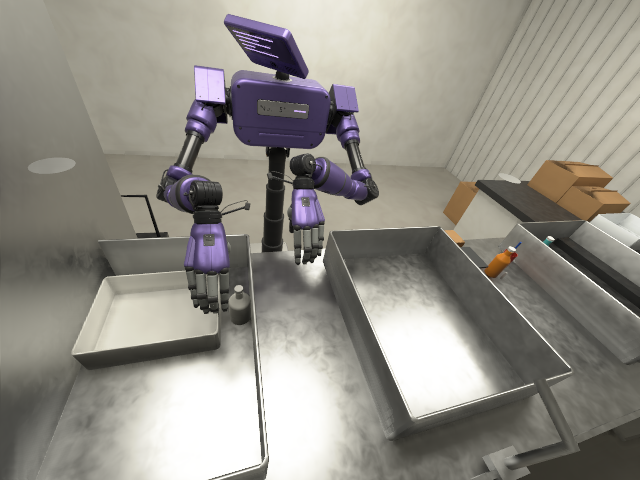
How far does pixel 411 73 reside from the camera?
4.123m

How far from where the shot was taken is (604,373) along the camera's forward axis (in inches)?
52.38

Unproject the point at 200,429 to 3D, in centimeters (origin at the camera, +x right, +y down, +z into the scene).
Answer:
(-41.7, 66.1, 89.7)

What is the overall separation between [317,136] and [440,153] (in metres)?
4.752

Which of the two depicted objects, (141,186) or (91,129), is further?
(141,186)

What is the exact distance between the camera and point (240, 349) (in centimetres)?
112.5

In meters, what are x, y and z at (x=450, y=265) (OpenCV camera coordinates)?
(0.820, 0.160, 1.616)

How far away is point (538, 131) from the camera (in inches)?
149.73

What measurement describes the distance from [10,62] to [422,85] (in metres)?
4.867

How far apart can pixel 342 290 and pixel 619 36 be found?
14.943 feet

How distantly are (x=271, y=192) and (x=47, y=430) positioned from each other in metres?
1.383

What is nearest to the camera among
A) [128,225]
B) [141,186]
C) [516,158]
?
[128,225]

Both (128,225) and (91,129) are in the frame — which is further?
(128,225)

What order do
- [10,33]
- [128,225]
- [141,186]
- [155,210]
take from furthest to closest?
[141,186], [155,210], [128,225], [10,33]

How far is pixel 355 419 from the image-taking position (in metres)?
0.995

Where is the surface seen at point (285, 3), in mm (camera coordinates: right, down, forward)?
(-428, -2937, 3195)

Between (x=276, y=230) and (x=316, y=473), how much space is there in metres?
1.387

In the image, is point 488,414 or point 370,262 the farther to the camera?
point 370,262

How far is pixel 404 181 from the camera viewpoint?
4727 mm

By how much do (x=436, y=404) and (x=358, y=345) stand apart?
1.287 feet

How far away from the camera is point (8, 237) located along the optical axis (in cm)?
70.4

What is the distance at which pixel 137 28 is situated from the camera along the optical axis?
301.5cm

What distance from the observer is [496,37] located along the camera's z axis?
4085 millimetres
